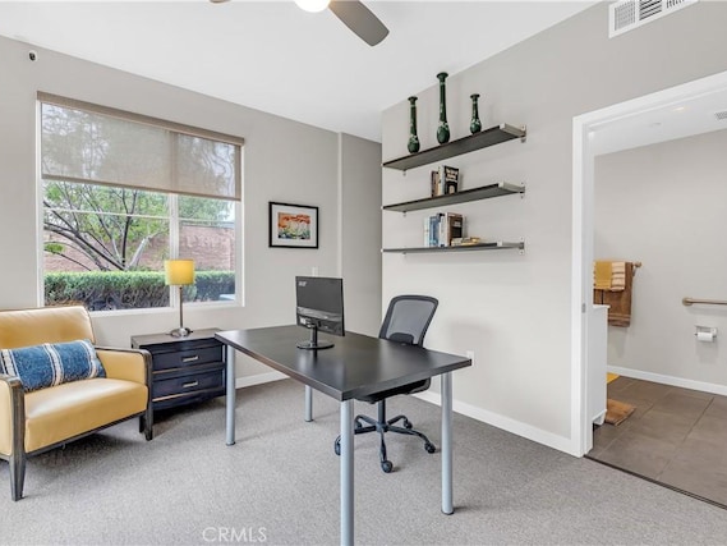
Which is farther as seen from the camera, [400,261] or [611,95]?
[400,261]

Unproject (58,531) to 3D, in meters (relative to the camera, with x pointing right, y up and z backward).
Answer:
(-1.36, -1.16, -1.77)

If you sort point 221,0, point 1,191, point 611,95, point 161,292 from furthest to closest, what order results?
point 161,292
point 1,191
point 611,95
point 221,0

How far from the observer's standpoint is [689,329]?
12.0 feet

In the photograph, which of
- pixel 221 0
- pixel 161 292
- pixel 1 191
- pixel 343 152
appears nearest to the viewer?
pixel 221 0

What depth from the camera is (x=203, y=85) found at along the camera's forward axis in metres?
3.44

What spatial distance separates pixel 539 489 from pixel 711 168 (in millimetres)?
3475

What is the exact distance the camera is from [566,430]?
244 centimetres

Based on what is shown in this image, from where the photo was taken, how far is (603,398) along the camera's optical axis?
111 inches

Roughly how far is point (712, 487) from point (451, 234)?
2124mm

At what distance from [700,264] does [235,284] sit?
454cm

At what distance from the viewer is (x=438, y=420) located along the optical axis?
2.98 metres

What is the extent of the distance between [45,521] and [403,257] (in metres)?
2.90

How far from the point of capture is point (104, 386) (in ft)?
8.18

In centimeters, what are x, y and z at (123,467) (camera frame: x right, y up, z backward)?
(-140, -114, -231)

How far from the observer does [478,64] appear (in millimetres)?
2954

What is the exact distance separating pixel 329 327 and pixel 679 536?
73.2 inches

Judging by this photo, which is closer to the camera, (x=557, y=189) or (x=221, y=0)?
(x=221, y=0)

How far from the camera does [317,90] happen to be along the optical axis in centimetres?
347

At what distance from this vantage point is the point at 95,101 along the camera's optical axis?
309 cm

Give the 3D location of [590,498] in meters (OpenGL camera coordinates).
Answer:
(1.17, -1.16, -1.94)

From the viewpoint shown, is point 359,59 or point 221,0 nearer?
point 221,0

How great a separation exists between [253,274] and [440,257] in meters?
1.90
